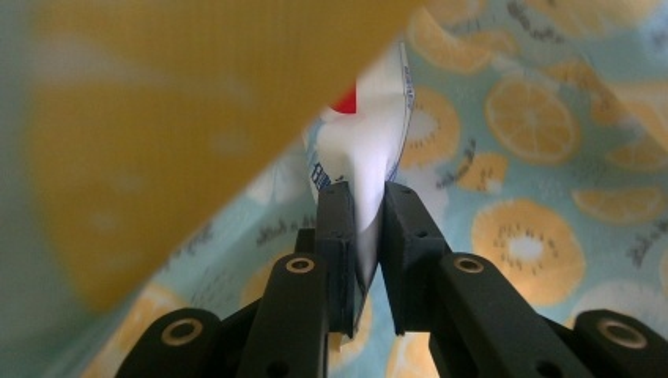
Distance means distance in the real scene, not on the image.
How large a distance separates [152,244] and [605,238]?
186 millimetres

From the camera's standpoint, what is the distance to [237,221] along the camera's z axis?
139 mm

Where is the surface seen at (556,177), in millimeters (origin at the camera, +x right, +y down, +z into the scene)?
(106, -6, 162)

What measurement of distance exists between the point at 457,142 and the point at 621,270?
88 millimetres

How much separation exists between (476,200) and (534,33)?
0.368 feet

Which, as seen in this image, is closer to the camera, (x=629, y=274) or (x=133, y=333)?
(x=133, y=333)

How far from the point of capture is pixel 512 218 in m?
0.152

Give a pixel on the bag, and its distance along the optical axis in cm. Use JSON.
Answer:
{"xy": [538, 128], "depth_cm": 17.1}

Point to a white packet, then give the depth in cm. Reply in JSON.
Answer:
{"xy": [371, 133], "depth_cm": 11.4}

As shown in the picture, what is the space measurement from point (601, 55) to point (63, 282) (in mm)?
265

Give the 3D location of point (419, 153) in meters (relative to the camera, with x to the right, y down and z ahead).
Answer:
(0.040, -0.017, 0.160)

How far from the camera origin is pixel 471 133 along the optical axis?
0.167 metres

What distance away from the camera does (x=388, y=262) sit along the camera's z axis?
0.089 metres

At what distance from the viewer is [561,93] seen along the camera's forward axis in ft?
0.588

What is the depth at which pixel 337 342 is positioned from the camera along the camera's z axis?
12.5cm

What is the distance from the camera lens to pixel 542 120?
0.568 feet

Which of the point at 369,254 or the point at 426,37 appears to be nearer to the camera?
the point at 369,254

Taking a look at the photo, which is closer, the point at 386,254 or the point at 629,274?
the point at 386,254

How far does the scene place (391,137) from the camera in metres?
0.118
